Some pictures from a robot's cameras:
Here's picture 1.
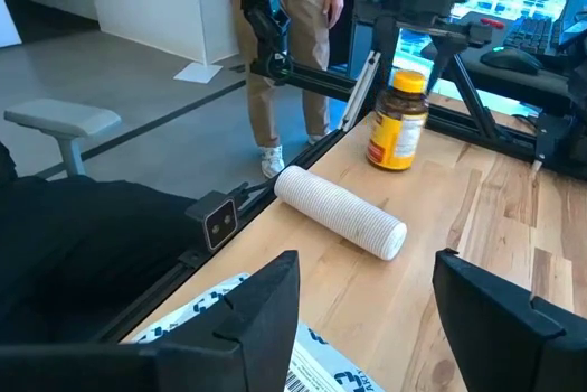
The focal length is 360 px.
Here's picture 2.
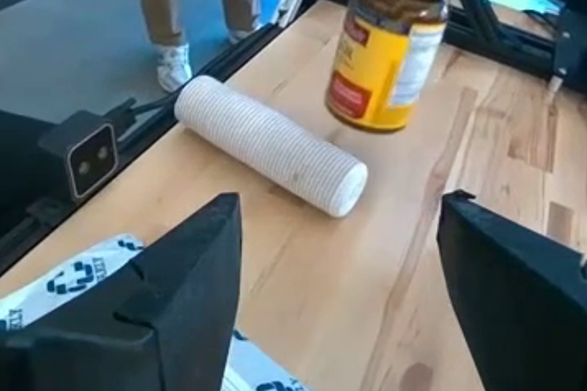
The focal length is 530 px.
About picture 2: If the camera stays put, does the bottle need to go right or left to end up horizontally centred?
left

